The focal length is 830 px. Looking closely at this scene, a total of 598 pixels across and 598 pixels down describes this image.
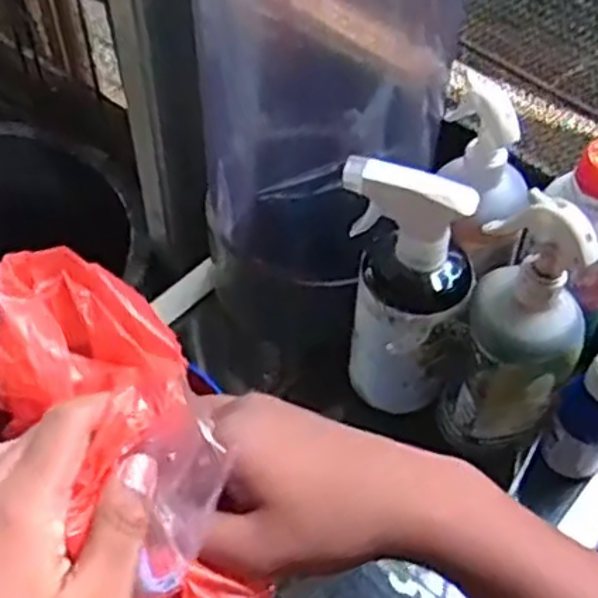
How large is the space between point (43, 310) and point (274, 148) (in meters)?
0.20

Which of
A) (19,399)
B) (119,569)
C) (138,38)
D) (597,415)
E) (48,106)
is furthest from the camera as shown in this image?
(48,106)

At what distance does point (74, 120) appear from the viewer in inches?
44.50

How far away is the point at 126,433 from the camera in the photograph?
14.22 inches

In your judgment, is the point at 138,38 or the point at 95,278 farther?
the point at 138,38

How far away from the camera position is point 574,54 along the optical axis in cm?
50.9

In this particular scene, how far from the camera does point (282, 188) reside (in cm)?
55.2

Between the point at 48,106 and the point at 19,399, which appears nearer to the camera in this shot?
the point at 19,399

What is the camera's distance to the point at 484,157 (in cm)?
50.7

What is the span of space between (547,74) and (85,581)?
1.334 ft

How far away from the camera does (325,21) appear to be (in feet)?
1.56

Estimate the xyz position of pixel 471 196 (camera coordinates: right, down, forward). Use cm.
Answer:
(9.9, -5.9, 47.4)

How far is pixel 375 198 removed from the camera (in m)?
0.48

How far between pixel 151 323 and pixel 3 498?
131 mm

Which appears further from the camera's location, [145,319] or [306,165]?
[306,165]

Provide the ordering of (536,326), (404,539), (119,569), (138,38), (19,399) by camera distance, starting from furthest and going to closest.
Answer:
1. (138,38)
2. (536,326)
3. (19,399)
4. (404,539)
5. (119,569)

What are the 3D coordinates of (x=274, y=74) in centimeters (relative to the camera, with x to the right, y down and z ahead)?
(-1.5, -13.4, 49.9)

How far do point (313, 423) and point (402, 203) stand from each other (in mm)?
162

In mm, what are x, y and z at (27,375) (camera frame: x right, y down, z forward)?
(-130, 37, 400)

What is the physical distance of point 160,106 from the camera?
0.76m

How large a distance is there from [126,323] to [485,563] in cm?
20.6

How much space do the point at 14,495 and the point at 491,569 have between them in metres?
0.20

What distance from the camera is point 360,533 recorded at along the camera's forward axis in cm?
35.5
